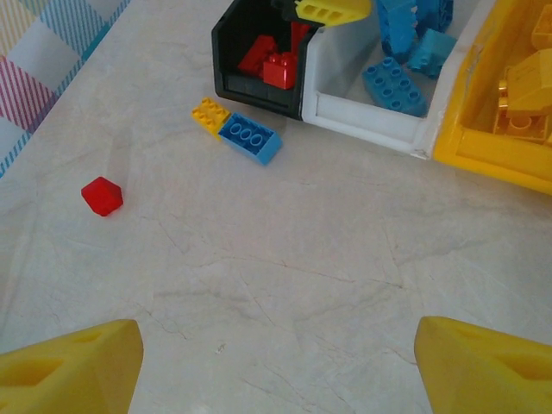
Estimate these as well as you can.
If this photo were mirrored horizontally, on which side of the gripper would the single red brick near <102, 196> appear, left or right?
Right
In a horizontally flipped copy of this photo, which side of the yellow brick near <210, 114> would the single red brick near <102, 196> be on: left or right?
Right
